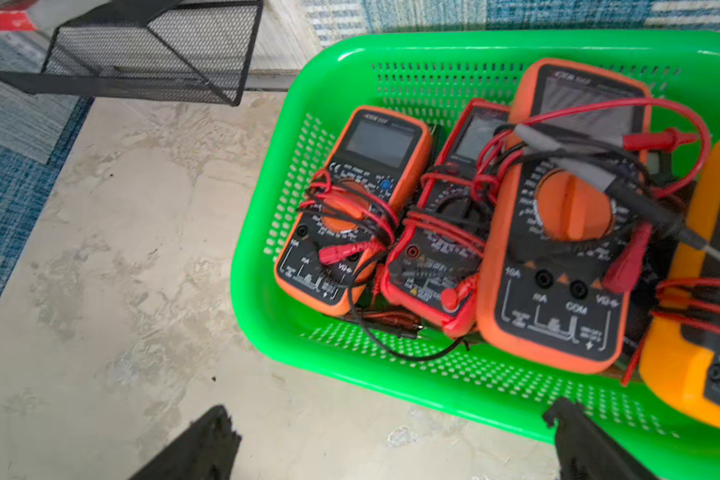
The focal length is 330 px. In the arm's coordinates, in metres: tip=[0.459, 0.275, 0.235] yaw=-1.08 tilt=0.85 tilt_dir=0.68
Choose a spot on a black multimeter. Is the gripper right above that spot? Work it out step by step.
Black multimeter: pixel (379, 157)
Going straight down, the gripper lands at: (435, 400)
Gap right in the picture ≈ -0.041 m
Gap up in the picture ≈ 0.177 m
Picture right, in the arm's axes = (cos(yaw), sin(yaw)) = (cos(-1.08), sin(-1.08)) = (0.471, -0.882)
Picture up, in the arm's axes = (-sin(yaw), cos(yaw)) = (0.882, 0.471)
Move = gap right × picture right + gap up × picture up = -0.041 × (0.471, -0.882) + 0.177 × (0.882, 0.471) = (0.137, 0.120) m
Target = tip + move = (0.459, 0.275) + (0.137, 0.120) = (0.596, 0.395) m
Distance to move = √(0.137² + 0.120²) = 0.182 m
Lined up (within 0.02 m)? 0.182 ≥ 0.02, so no
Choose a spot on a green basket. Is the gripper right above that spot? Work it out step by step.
Green basket: pixel (419, 75)
Going straight down, the gripper lands at: (435, 400)
Gap right in the picture ≈ -0.005 m
Gap up in the picture ≈ 0.254 m
Picture right, in the arm's axes = (cos(yaw), sin(yaw)) = (cos(-1.08), sin(-1.08)) = (0.471, -0.882)
Picture up, in the arm's axes = (-sin(yaw), cos(yaw)) = (0.882, 0.471)
Move = gap right × picture right + gap up × picture up = -0.005 × (0.471, -0.882) + 0.254 × (0.882, 0.471) = (0.222, 0.124) m
Target = tip + move = (0.459, 0.275) + (0.222, 0.124) = (0.681, 0.399) m
Distance to move = √(0.222² + 0.124²) = 0.254 m
Lined up (within 0.02 m)? 0.254 ≥ 0.02, so no
